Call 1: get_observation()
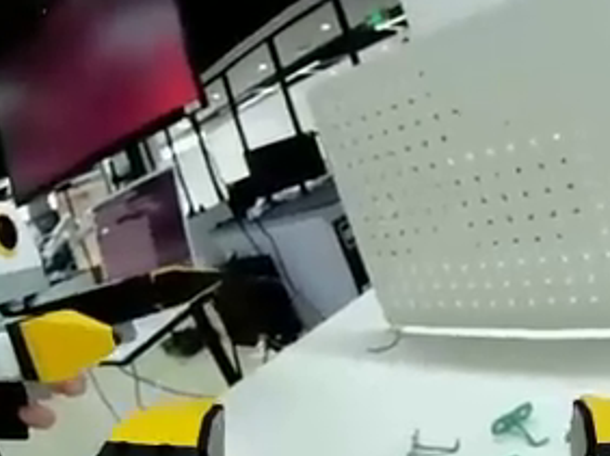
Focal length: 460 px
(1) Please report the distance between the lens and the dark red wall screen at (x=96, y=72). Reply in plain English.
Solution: The dark red wall screen at (x=96, y=72) lies at roughly 764 millimeters from the camera.
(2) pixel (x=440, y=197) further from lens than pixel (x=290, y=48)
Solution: no
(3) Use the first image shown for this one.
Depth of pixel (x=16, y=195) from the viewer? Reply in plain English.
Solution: Relative to the camera, pixel (x=16, y=195) sits at a depth of 935 millimeters.
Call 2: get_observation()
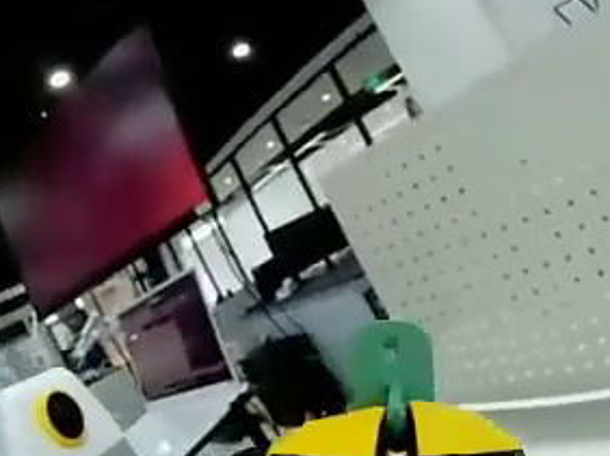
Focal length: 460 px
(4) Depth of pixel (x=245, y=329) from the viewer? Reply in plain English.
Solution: The depth at pixel (x=245, y=329) is 3202 millimeters.
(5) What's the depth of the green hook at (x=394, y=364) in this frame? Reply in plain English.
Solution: Relative to the camera, the green hook at (x=394, y=364) sits at a depth of 130 millimeters.
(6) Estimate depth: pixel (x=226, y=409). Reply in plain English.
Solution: From the lens, pixel (x=226, y=409) is about 756 millimeters away.
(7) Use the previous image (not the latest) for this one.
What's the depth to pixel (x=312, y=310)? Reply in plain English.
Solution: Pixel (x=312, y=310) is at a depth of 2688 millimeters.
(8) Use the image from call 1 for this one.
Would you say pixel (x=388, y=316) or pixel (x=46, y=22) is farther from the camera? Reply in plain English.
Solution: Comparing how far pixel (x=388, y=316) and pixel (x=46, y=22) are from the camera, the farther is pixel (x=46, y=22).
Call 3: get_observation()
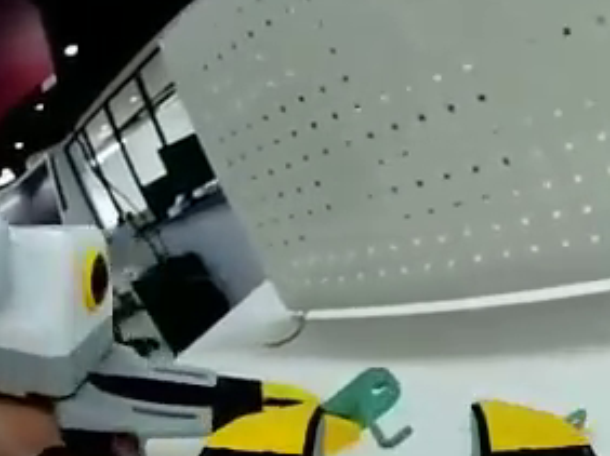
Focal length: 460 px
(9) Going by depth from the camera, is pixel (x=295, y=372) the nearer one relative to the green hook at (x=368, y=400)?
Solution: no
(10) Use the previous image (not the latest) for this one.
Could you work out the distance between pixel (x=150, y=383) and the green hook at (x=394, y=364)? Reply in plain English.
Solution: The real-world distance between pixel (x=150, y=383) and the green hook at (x=394, y=364) is approximately 971 millimeters.
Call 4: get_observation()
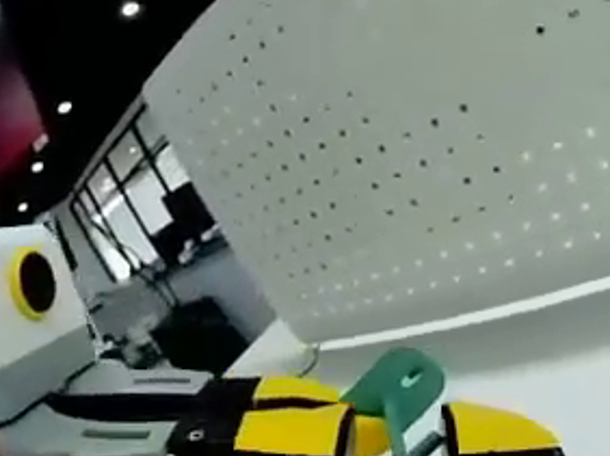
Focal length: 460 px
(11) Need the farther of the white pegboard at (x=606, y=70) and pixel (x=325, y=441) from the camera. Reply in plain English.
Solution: Of the pair the white pegboard at (x=606, y=70) and pixel (x=325, y=441), the one farther out is the white pegboard at (x=606, y=70).
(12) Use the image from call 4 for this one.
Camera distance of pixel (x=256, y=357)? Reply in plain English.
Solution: From the lens, pixel (x=256, y=357) is about 634 millimeters away.
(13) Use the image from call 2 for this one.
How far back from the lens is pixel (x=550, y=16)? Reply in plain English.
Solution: Looking through the camera, pixel (x=550, y=16) is about 2225 millimeters away.
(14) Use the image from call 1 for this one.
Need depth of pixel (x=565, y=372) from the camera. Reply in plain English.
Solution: The distance from the camera to pixel (x=565, y=372) is 394 millimeters.
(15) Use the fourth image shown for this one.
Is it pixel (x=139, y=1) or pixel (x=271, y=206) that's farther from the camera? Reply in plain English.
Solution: Of pixel (x=139, y=1) and pixel (x=271, y=206), the one sitting further away is pixel (x=139, y=1).
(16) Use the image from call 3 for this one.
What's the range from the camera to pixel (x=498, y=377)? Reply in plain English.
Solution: Along the camera's viewing axis, pixel (x=498, y=377) is 293 millimeters out.
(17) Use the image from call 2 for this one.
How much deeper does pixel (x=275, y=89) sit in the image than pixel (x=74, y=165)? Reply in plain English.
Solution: Measured from the camera, pixel (x=275, y=89) sits behind pixel (x=74, y=165) by 3973 millimeters.
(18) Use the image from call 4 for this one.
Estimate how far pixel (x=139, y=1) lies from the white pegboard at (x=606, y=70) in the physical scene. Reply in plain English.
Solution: Straight-line distance, the white pegboard at (x=606, y=70) to pixel (x=139, y=1): 4045 millimeters.
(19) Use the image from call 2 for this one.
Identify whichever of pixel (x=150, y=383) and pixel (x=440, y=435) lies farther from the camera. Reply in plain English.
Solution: Of pixel (x=150, y=383) and pixel (x=440, y=435), the one farther from the camera is pixel (x=150, y=383).
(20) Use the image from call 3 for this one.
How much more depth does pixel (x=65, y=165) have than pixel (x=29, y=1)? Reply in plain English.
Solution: The difference in camera distance, pixel (x=65, y=165) minus pixel (x=29, y=1), is 5778 millimeters.
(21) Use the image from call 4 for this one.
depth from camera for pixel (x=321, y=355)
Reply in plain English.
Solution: The estimated depth of pixel (x=321, y=355) from the camera is 522 millimeters.
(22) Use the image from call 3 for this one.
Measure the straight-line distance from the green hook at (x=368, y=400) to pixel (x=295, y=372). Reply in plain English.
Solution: The actual distance between the green hook at (x=368, y=400) and pixel (x=295, y=372) is close to 259 millimeters.
